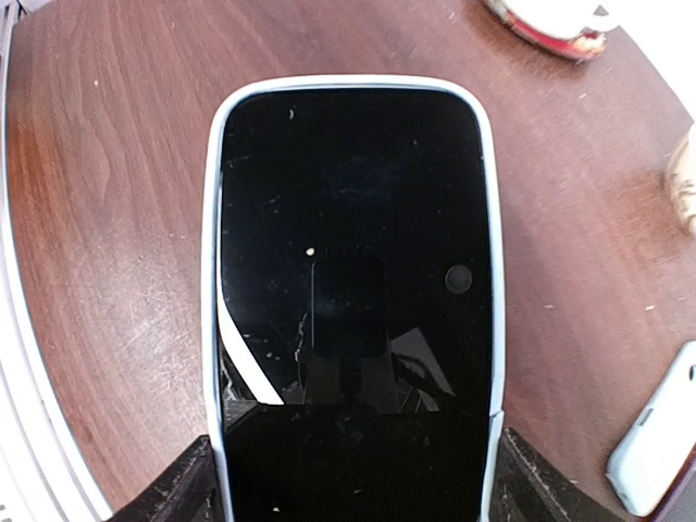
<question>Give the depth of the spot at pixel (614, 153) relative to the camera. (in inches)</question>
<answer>10.5 inches.</answer>
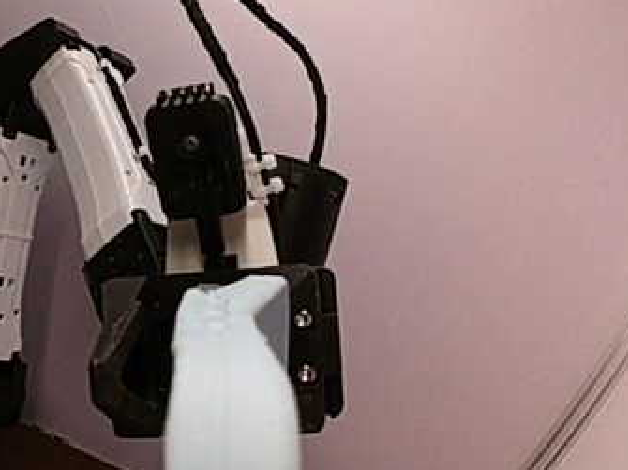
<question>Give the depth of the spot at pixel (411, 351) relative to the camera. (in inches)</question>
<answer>31.8 inches.</answer>
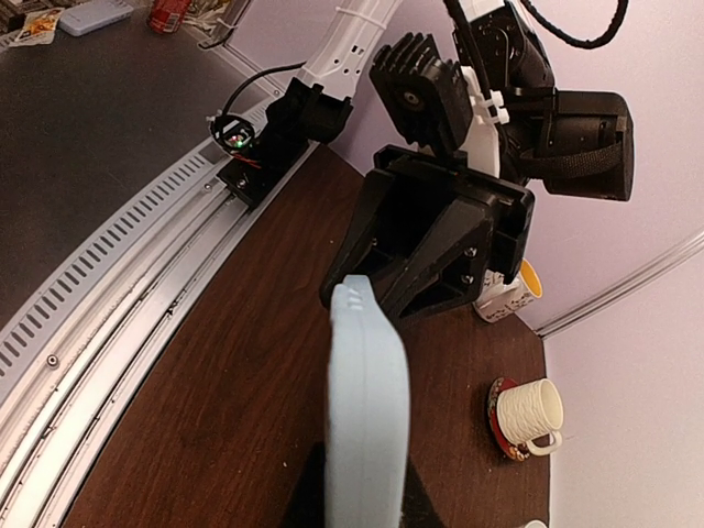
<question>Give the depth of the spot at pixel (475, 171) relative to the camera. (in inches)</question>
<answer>7.6 inches.</answer>
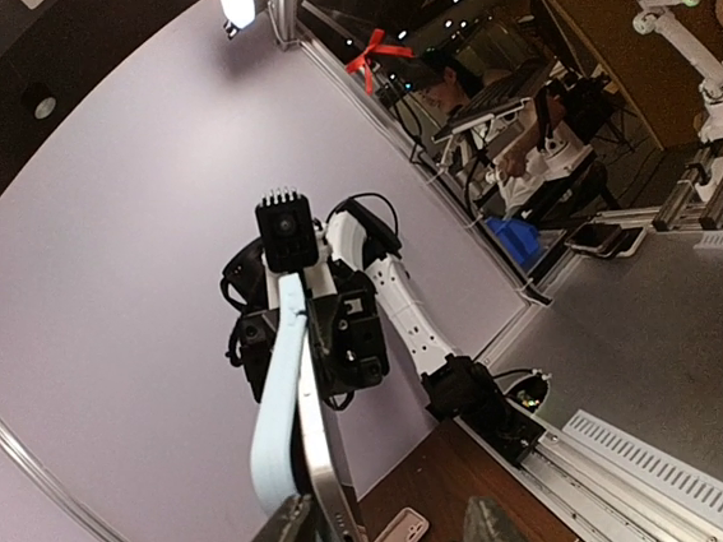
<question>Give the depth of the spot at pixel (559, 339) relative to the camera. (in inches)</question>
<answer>26.6 inches.</answer>
